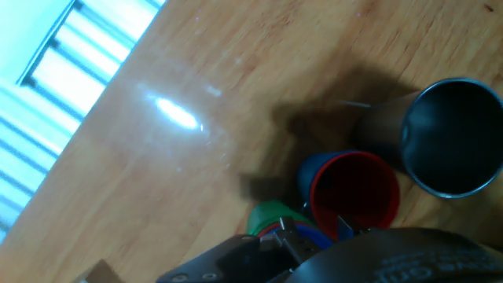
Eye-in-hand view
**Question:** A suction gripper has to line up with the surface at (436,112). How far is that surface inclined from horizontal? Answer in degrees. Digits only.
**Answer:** 84

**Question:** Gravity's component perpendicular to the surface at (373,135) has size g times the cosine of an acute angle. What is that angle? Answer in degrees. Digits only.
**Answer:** 84

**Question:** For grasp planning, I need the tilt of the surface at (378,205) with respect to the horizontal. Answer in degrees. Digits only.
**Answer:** 86

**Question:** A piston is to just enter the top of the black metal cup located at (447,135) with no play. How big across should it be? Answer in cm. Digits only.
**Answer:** 8.4

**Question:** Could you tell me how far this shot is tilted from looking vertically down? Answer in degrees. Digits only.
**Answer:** 6

